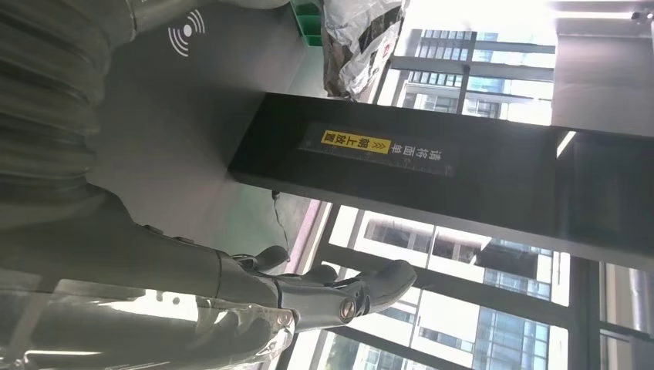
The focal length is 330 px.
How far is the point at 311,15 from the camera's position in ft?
1.811

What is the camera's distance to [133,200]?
1.023ft
